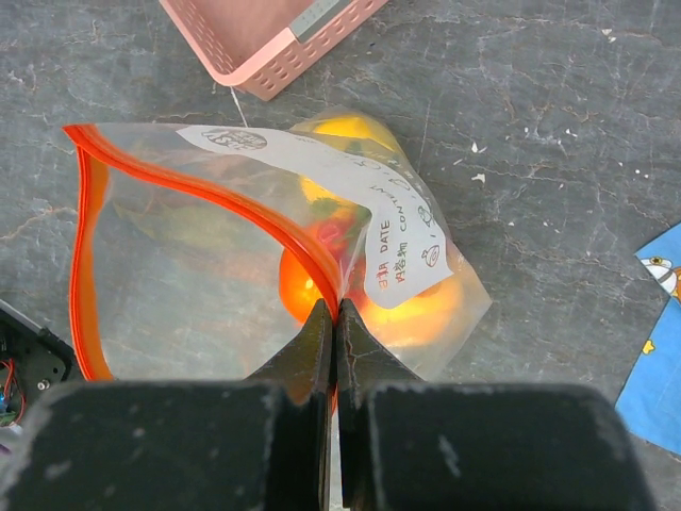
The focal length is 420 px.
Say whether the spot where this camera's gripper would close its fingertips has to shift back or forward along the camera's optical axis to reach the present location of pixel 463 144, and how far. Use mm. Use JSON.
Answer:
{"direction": "forward", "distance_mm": 197}

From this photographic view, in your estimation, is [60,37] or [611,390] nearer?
[611,390]

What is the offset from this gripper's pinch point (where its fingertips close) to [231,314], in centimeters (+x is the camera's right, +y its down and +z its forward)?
(-10.3, 3.9, 25.2)

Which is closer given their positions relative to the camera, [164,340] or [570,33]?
[570,33]

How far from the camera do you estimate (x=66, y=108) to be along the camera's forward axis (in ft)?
1.390

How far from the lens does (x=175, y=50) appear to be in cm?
39.4

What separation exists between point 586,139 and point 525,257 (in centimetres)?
10.4

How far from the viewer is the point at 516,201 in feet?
1.118

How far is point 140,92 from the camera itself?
40.4 cm

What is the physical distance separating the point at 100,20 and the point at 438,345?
1.478 ft

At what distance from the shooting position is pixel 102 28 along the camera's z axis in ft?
1.340

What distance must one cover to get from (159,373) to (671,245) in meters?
0.471

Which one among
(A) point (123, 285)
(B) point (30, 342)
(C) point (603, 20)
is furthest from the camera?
(B) point (30, 342)

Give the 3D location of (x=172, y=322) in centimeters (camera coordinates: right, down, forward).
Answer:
(-16.8, 6.5, 41.5)

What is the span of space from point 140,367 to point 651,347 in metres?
0.467

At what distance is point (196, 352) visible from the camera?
0.412 m

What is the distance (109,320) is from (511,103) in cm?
43.2

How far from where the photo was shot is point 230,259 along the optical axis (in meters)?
0.397

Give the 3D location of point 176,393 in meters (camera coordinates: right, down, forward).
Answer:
(-0.014, 0.011, 0.034)

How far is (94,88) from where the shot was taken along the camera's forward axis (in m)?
0.415

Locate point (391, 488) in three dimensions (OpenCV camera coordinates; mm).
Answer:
(4, 17, 30)

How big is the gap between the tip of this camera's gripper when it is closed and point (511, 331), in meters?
0.252

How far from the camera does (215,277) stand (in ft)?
1.318

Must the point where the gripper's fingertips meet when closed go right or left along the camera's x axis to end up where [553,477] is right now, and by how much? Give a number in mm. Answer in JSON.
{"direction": "right", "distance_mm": 17}

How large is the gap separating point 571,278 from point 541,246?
0.117ft

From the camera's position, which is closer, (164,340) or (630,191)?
(630,191)

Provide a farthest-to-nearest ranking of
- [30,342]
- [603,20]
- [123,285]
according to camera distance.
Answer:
[30,342], [123,285], [603,20]
